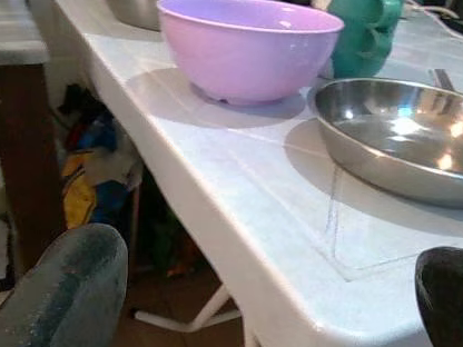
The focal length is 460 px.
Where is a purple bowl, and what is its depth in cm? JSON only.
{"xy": [248, 50], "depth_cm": 30.9}
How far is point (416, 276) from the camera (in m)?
0.10
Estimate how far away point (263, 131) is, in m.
0.33
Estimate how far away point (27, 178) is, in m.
0.53
